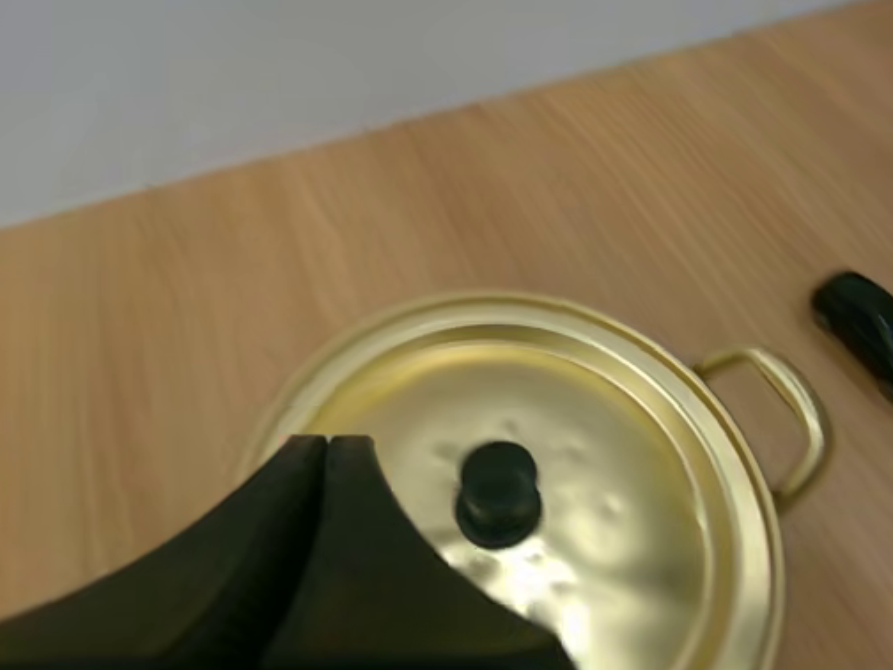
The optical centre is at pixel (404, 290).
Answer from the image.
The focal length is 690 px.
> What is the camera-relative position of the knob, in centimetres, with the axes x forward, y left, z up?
(21.0, -2.9, -6.1)
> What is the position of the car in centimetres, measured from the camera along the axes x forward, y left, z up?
(31.0, -21.8, -1.9)
